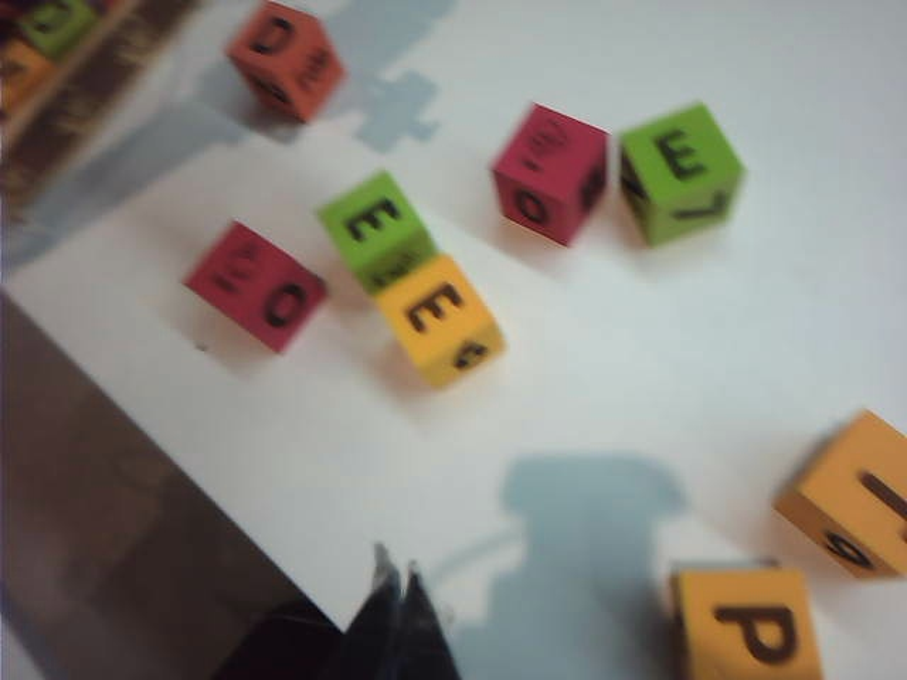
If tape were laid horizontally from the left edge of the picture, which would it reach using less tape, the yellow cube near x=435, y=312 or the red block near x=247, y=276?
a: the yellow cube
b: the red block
b
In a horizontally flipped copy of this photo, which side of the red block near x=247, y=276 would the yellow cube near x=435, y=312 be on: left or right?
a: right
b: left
b
